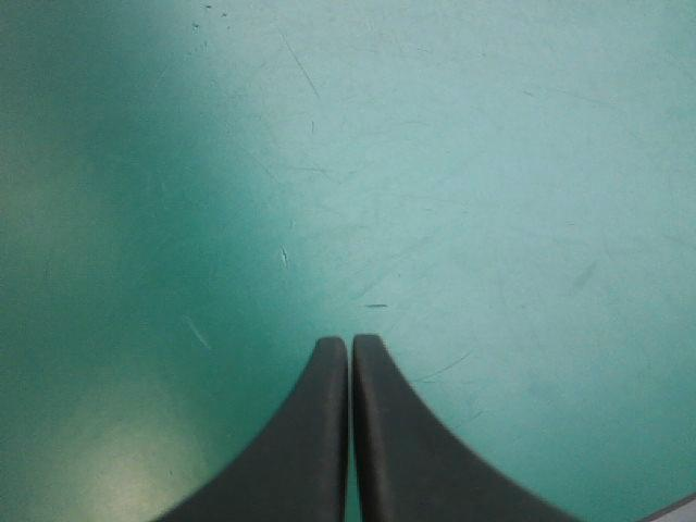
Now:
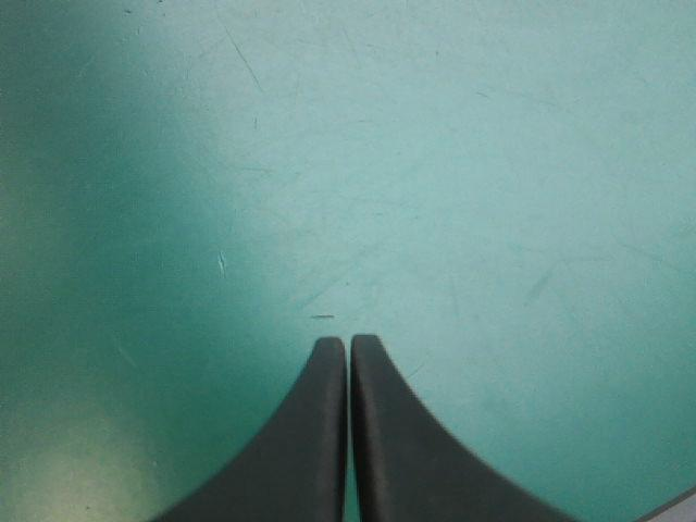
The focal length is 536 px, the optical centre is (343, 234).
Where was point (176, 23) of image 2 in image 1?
[239, 35]
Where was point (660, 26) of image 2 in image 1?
out of view
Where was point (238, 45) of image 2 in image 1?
[295, 53]
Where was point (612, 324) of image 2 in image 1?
[656, 314]
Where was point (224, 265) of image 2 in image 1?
[286, 258]
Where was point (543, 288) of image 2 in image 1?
[587, 280]
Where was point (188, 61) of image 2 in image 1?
[250, 70]
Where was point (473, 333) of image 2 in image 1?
[519, 321]
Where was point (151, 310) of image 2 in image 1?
[222, 299]
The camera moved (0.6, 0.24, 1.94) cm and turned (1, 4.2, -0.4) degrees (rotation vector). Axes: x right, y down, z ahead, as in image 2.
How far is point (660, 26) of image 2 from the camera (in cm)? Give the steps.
Same point in image 1: out of view, so can't triangulate
Depth ~ 28.6 cm
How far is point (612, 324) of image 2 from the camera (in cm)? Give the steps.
Same point in image 1: (656, 314)
Lens distortion: small
With the camera's turn undone = (656, 314) rotated by (-1, -4.2, 0.4) degrees = (606, 322)
Parallax in x = 606 - 612 = -6 px, too small to triangulate
Depth ~ 24.4 cm
